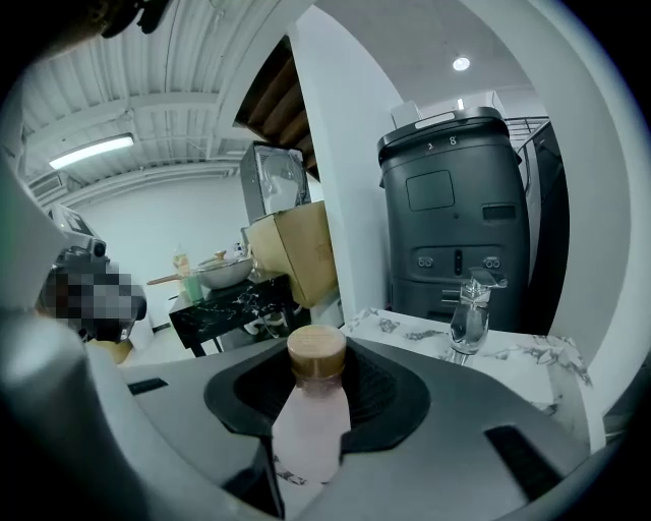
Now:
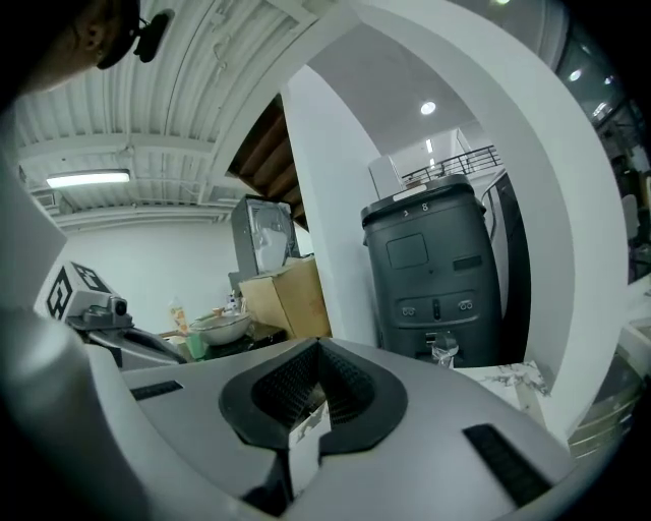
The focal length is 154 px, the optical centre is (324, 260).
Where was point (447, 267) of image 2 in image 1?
[474, 213]
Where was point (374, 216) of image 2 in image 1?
[393, 150]
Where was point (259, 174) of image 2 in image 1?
[269, 122]
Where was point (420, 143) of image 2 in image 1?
[451, 101]
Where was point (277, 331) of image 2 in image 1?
[279, 275]
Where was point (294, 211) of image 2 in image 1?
[307, 160]
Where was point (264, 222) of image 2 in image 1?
[274, 169]
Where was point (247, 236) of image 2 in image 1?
[256, 185]
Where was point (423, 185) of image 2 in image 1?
[451, 115]
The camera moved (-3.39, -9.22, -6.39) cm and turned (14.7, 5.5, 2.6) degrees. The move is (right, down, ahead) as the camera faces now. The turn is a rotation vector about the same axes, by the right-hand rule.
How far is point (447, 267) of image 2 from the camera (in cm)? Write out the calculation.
Same point in image 1: (474, 213)
Lens distortion: too large to triangulate
Depth by eye ~ 49.9 cm
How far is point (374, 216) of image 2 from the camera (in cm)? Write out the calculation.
Same point in image 1: (393, 150)
Lens distortion: too large to triangulate
Depth by eye ~ 65.9 cm
